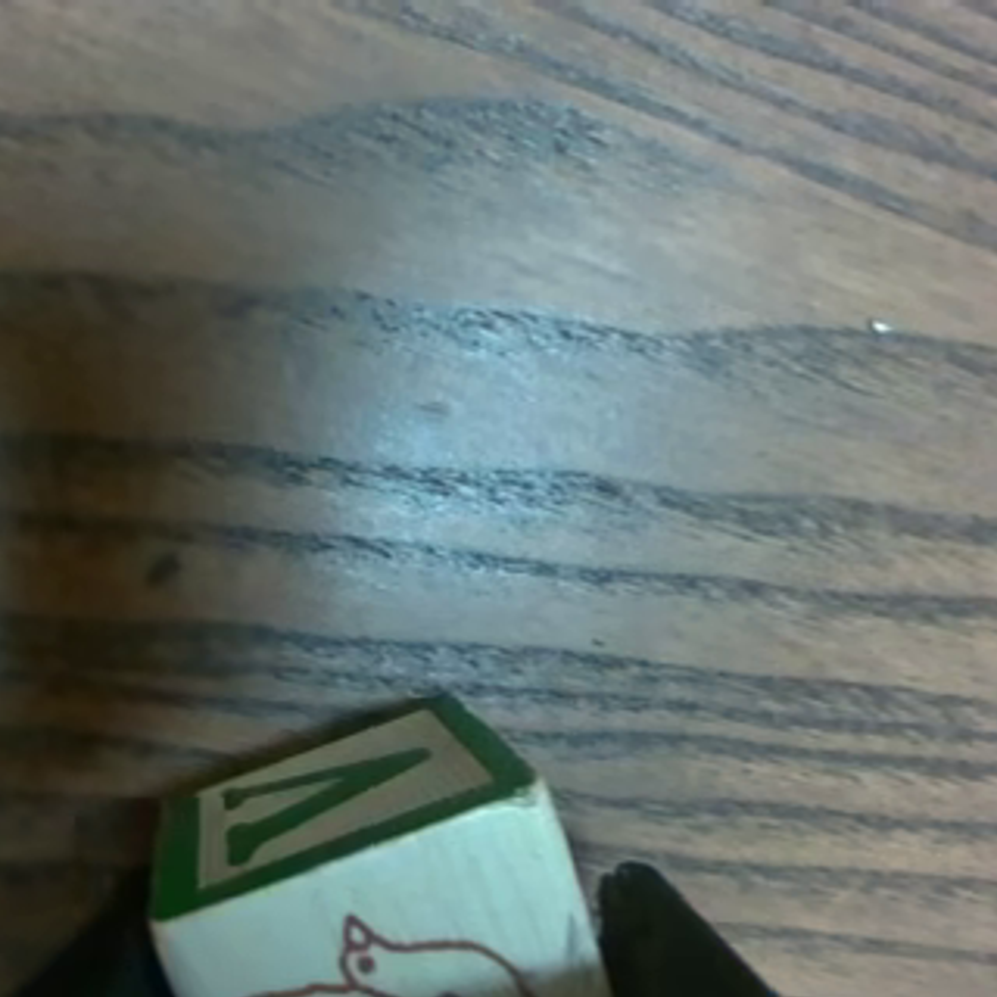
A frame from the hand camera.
- tell me up or down in the wrist image to point at the block near (347,817)
A: down B: up
- B
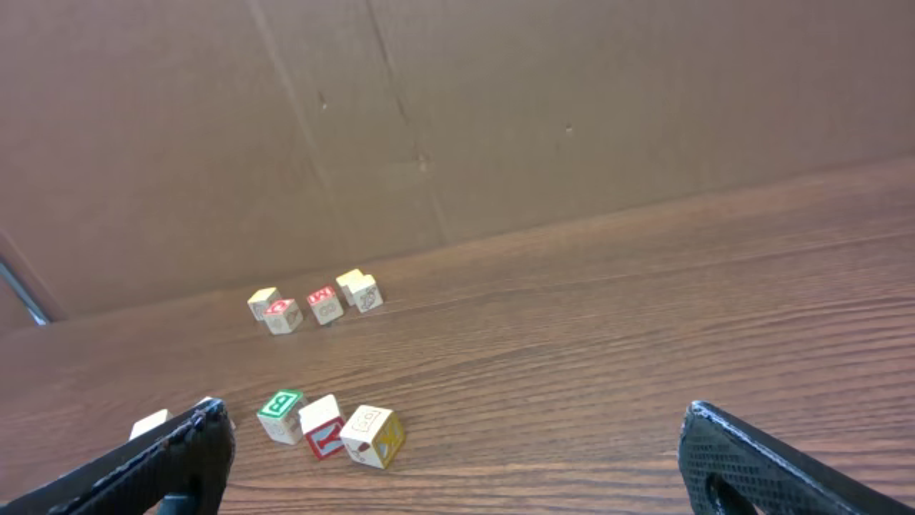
- tell me up or down in the wrist image to point at the blocks
A: up B: down
- B
